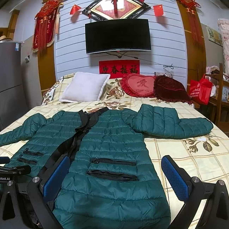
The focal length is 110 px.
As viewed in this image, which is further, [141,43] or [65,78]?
[65,78]

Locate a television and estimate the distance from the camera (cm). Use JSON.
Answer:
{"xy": [118, 35], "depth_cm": 97.9}

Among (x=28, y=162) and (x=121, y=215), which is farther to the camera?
(x=28, y=162)

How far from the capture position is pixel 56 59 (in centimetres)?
123.5

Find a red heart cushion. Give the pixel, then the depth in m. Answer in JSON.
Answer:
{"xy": [139, 84], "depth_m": 1.147}

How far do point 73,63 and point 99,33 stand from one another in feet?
1.691

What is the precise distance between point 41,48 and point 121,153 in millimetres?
1720

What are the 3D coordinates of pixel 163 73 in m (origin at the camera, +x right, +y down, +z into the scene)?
(0.602, -0.513, 1.183)

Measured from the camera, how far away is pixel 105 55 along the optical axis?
3.906 feet

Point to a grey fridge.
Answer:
(5, 79)

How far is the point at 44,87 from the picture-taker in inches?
54.18

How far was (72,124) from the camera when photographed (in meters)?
0.458

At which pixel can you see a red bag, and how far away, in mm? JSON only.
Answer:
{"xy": [201, 88], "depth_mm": 893}

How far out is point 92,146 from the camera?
302mm

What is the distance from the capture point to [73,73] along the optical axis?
116.6 cm

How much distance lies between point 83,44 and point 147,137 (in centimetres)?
134.9

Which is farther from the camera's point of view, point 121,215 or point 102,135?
point 102,135

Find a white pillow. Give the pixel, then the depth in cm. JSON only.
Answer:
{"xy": [84, 87], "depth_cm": 97.2}

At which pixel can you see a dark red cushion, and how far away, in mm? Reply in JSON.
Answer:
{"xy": [171, 88], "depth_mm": 1120}

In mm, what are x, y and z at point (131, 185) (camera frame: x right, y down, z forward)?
(33, 136, 175)

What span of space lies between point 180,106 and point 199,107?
48.3 cm

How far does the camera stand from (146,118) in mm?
394

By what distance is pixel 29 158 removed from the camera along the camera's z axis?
0.796ft
